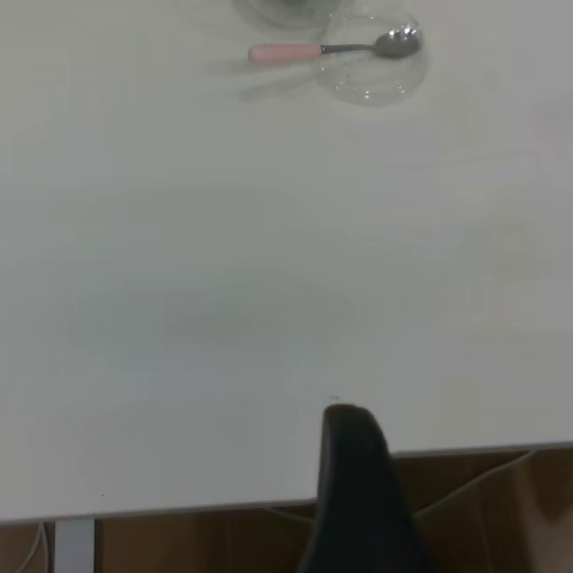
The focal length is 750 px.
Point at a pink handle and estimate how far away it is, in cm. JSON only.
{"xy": [268, 52], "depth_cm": 57.8}
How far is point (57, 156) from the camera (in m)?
0.545
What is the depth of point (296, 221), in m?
0.523
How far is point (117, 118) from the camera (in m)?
0.560
